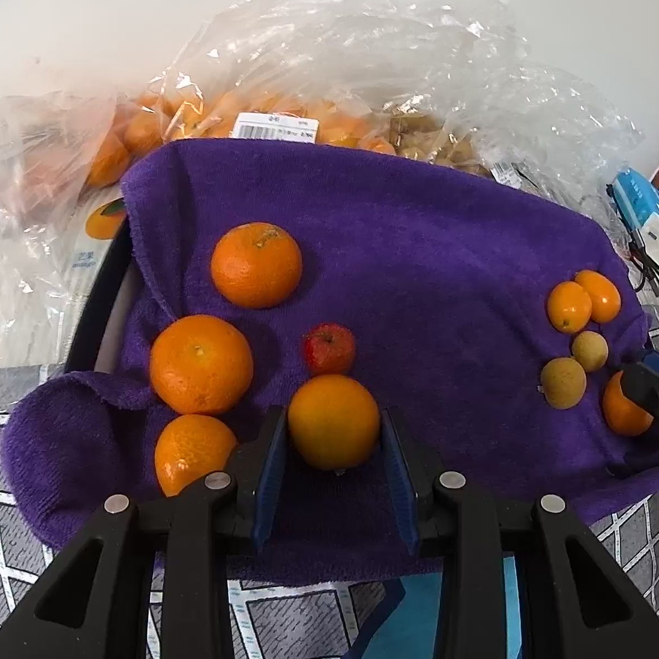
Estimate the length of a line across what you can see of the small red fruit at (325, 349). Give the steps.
Real span ≈ 2.1 cm
Edges: (303, 351), (355, 347)
Span in pixels = sqrt((355 - 303)^2 + (351 - 347)^2) = 52 px
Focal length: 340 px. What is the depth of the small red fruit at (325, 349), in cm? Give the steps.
Depth = focal length * real span / span in pixels = 340 * 2.1 / 52 = 13.7 cm
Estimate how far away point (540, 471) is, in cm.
13.8
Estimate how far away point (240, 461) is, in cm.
8.6
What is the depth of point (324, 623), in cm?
9.8
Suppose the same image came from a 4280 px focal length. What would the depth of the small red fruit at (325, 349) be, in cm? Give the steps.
Depth = focal length * real span / span in pixels = 4280 * 2.1 / 52 = 172.8 cm
